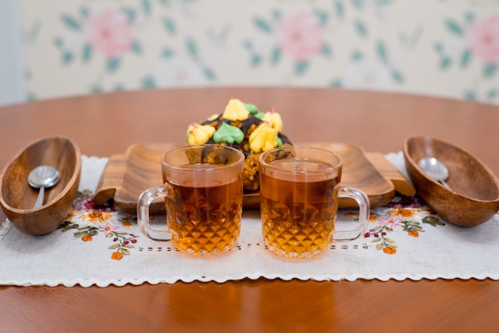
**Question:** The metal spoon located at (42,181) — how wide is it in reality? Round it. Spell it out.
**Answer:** Three centimetres

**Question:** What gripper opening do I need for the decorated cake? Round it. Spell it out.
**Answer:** Eleven centimetres

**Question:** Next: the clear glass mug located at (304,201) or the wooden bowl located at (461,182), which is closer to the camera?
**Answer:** The clear glass mug

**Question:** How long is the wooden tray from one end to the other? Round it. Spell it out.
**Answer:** Thirty-two centimetres

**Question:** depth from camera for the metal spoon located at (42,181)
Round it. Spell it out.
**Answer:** Eighty-seven centimetres

